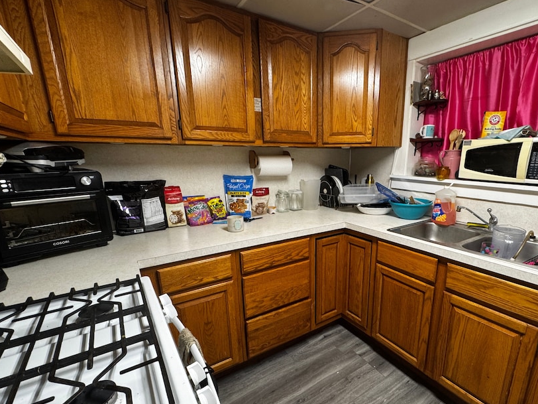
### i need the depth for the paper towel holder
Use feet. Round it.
7 ft

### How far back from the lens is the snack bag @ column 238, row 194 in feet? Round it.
7 ft

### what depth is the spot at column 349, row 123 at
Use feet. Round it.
7 ft

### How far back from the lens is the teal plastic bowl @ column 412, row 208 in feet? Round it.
7 ft

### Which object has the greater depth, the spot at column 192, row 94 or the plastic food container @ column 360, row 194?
The plastic food container @ column 360, row 194

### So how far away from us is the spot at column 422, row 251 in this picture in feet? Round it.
5 ft

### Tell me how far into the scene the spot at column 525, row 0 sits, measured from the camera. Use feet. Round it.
5 ft

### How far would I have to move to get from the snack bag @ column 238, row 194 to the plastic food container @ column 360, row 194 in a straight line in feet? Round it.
3 ft

